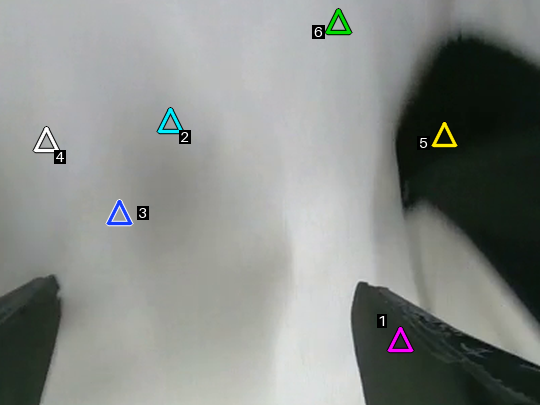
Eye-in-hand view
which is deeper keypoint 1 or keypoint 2 Keypoint 2 is further away.
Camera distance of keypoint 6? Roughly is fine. The camera is 20 cm from keypoint 6.
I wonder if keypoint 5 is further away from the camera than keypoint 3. yes
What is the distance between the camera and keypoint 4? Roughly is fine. Around 15 cm.
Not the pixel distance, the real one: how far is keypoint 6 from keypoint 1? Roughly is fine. Roughly 12 cm.
